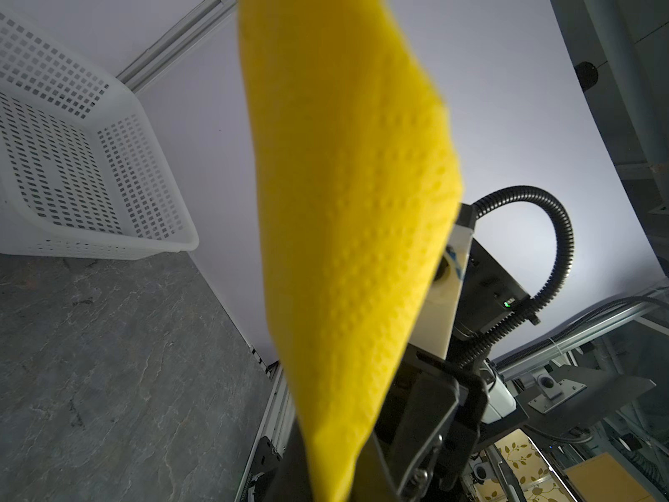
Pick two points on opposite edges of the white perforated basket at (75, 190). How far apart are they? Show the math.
Real span ≈ 32.6 cm
Opposite edges: (31, 22), (96, 257)
Span in the image = sqrt((96 - 31)^2 + (257 - 22)^2) = 244 px
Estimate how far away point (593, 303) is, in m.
0.69
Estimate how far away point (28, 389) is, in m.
0.29
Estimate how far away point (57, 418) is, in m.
0.30
